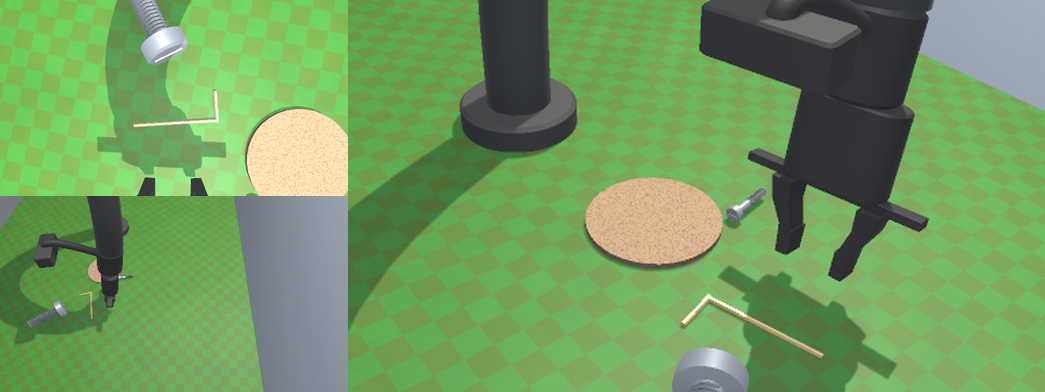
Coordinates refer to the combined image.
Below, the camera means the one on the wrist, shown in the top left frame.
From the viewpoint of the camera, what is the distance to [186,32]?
0.17m

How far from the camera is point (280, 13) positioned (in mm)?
171

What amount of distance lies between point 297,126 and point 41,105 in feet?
0.78

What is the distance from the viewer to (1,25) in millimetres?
182

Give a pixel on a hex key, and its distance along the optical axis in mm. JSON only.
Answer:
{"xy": [186, 121], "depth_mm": 169}

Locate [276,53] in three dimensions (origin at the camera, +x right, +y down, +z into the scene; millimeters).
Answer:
(94, -41, 170)

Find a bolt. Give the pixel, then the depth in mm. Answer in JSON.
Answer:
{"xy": [160, 39], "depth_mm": 137}

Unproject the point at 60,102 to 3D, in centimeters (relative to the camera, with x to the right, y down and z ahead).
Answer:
(-10.9, 0.4, 17.8)

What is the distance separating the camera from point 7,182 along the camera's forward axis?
7.03 inches

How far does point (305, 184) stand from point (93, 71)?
0.22 metres

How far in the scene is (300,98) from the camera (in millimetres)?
168

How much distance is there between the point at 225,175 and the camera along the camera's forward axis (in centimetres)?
16.9

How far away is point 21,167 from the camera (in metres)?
0.18

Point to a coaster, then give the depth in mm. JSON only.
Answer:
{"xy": [298, 156], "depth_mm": 163}

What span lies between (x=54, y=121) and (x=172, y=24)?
0.479ft

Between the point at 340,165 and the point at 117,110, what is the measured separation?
205 millimetres

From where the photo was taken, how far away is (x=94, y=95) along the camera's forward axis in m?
0.18
